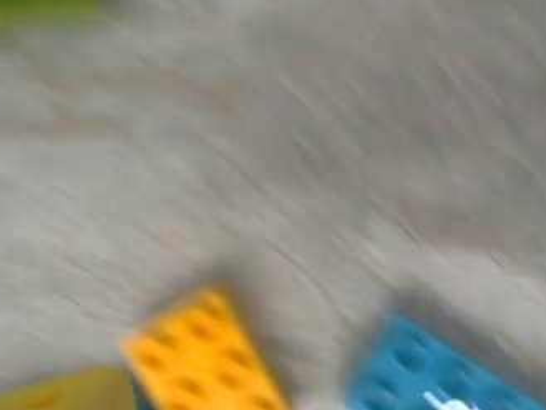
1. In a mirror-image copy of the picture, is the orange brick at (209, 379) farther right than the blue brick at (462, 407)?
yes
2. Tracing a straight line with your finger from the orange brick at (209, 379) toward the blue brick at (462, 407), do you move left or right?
right
